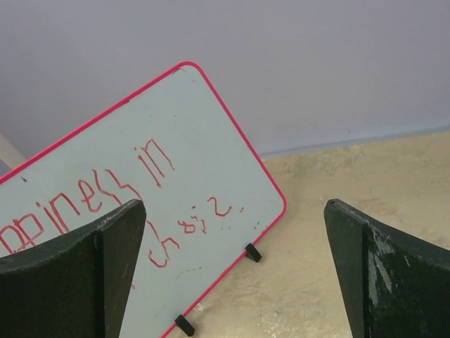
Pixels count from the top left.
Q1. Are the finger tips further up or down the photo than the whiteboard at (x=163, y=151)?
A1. In the photo, the finger tips appear further down.

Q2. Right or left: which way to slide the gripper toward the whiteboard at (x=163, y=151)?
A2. Left, no doubt.

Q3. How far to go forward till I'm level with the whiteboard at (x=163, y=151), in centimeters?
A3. 24 cm ahead.

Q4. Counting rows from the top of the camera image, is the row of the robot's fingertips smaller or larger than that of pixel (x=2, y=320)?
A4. The row number is smaller for the robot's fingertips.

